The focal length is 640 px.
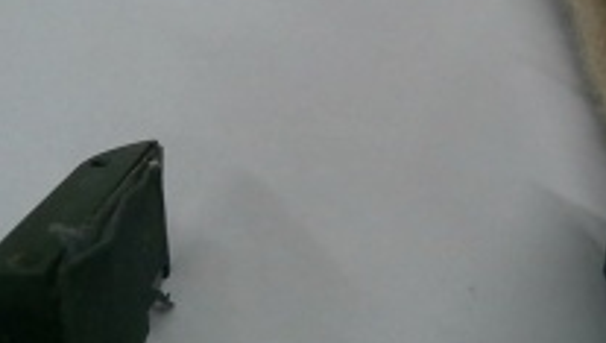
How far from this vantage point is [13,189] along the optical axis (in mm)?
114

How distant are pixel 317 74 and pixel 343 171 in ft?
0.070

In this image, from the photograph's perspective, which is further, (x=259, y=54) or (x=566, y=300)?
(x=259, y=54)

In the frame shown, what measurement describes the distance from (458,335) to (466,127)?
0.038 m

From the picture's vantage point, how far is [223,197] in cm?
11.2

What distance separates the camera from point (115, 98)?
122 mm

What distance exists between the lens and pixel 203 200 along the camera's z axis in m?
0.112

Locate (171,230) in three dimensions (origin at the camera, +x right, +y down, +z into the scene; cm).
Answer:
(-2.2, 1.0, 11.0)

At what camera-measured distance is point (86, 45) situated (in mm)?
128

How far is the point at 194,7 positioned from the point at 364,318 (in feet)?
0.237

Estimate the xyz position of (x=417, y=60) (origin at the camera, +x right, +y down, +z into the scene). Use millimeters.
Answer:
(23, -22, 124)

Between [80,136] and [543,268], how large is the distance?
0.278ft

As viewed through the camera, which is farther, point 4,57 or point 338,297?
point 4,57

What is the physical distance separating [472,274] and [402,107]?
34mm

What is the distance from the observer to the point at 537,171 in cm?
11.2

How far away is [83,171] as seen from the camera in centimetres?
8.1

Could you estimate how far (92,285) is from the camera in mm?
69

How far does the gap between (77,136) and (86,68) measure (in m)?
0.015

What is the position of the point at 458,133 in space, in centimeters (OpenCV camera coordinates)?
(2.9, -0.7, 11.6)

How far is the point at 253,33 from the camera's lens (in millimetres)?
128

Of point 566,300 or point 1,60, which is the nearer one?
point 566,300
